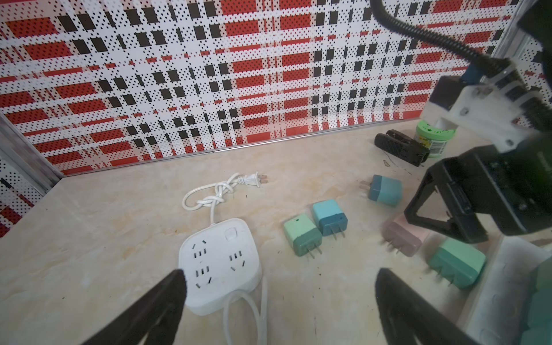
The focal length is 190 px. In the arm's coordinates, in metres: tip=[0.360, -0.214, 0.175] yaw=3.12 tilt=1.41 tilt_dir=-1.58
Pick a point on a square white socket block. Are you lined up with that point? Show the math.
Square white socket block: pixel (219, 262)
Spot straight below the gripper: below the image
Gap right in the image ≈ -0.085 m
Gap up in the image ≈ 0.089 m
Image right, in the arm's axes = (cos(yaw), sin(yaw)) = (cos(3.12), sin(3.12)) = (-1.000, 0.022)
Image up, in the arm's axes = (-sin(yaw), cos(yaw)) = (-0.022, -1.000)
Move = gap right * image right + gap up * image up = -0.085 * (-1.000, 0.022) + 0.089 * (-0.022, -1.000) = (0.083, -0.091) m
Target = tip + move = (0.360, -0.214) + (0.083, -0.091) = (0.443, -0.305) m
Distance to move = sqrt(0.083^2 + (-0.091)^2) = 0.123 m
Lined up (within 0.02 m)? 0.123 >= 0.02, so no
